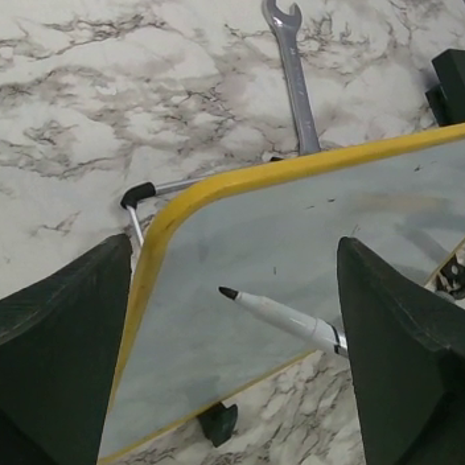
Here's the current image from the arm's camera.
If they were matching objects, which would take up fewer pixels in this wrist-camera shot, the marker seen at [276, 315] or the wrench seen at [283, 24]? the wrench
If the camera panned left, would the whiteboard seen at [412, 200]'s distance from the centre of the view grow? yes
